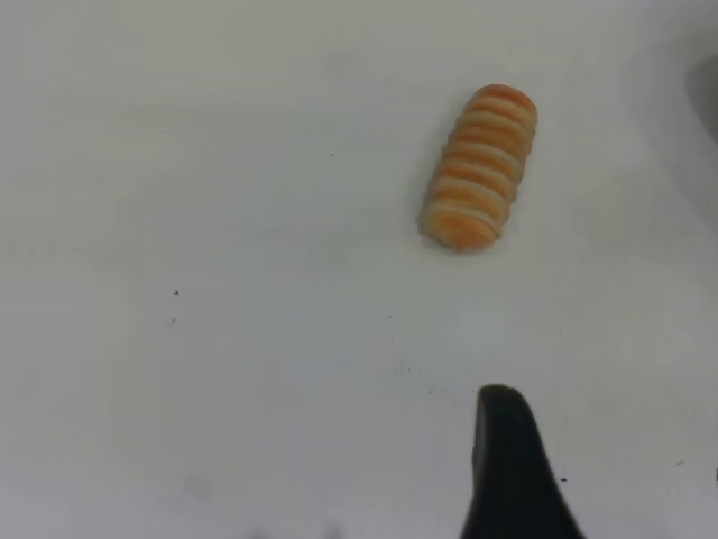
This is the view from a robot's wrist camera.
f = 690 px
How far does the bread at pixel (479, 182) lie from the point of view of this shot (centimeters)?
50.8 cm
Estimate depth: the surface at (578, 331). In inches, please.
20.3 in
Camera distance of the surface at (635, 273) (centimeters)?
53.9 cm
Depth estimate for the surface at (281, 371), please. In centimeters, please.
47.7 cm
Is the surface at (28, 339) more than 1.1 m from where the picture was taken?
No
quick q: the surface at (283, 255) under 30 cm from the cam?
No
